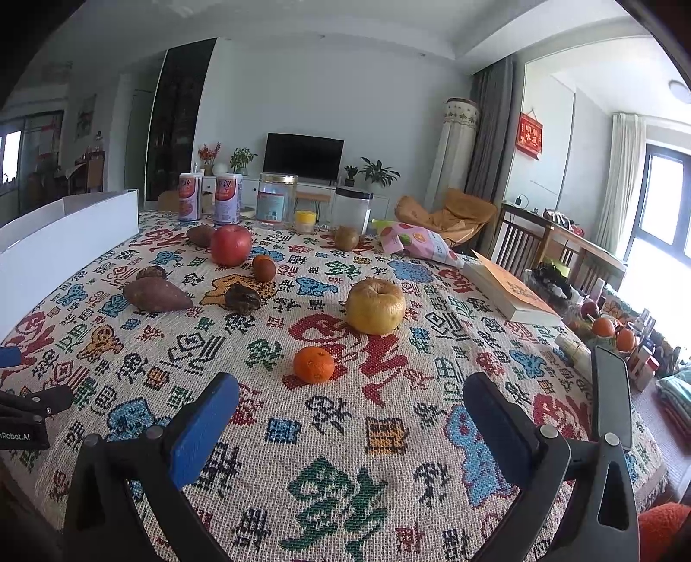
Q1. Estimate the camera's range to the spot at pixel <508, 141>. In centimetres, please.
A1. ~185.8 centimetres

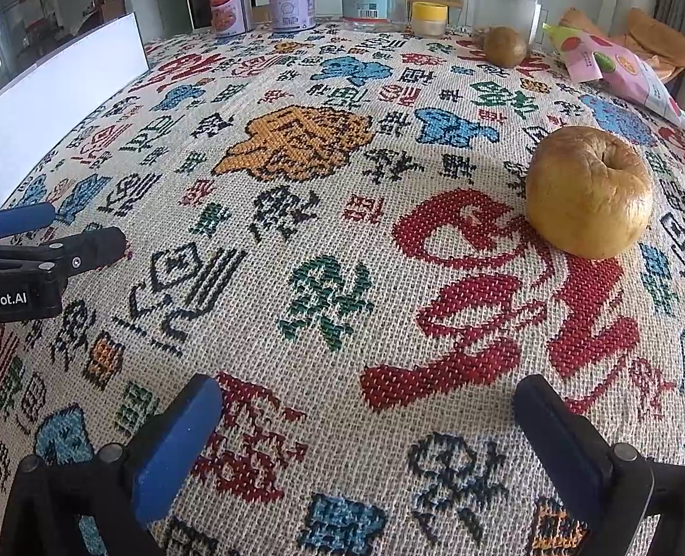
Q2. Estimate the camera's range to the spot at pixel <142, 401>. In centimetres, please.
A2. ~11.1 centimetres

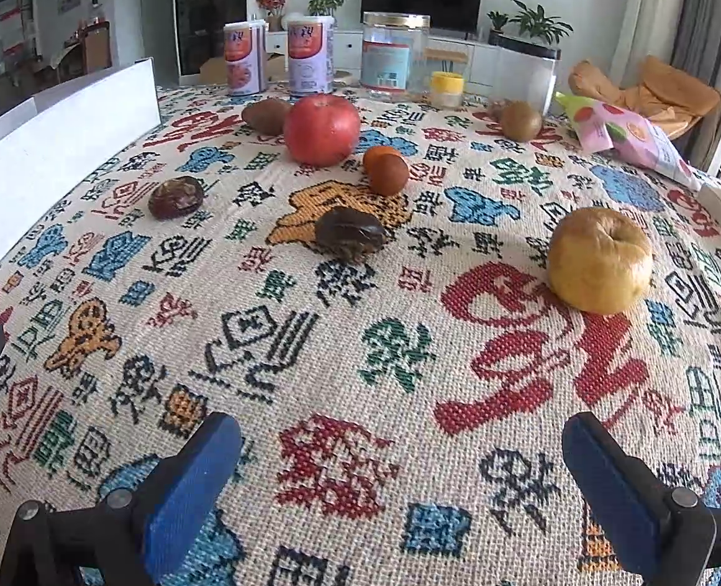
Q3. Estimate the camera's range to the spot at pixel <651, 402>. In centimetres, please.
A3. ~14.8 centimetres

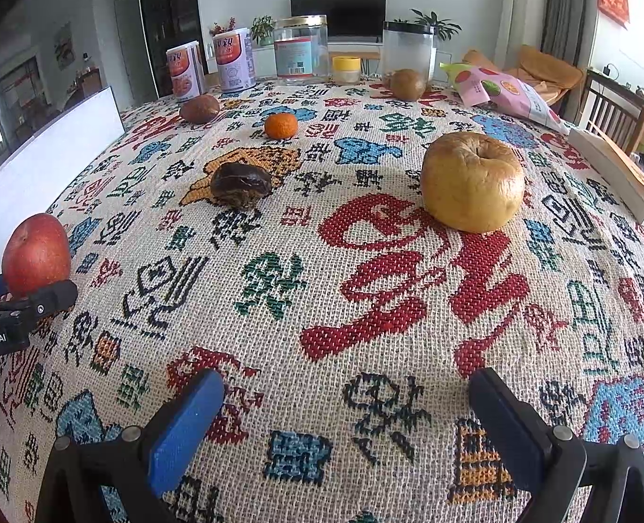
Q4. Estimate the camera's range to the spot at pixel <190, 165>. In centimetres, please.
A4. ~24.8 centimetres

